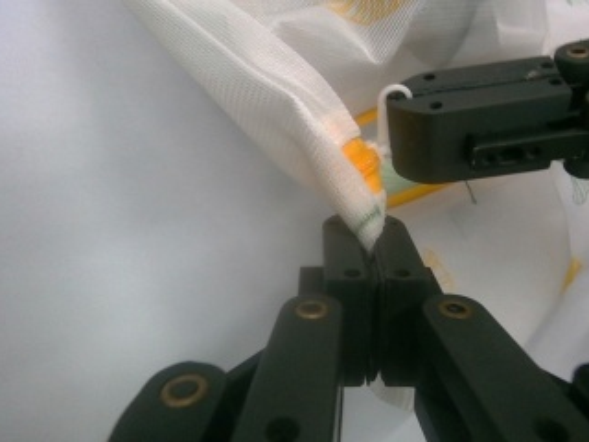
**Question:** Estimate the camera's range to the spot at pixel 324,126. Measure in centimetres.
**Answer:** 9.5

**Question:** How far does the spot at pixel 118,290 lie from the point of view of this shot? Measure in centimetres.
**Answer:** 14.0

**Question:** Estimate the camera's range to the spot at pixel 334,28. Measure in centimetres.
**Answer:** 11.6

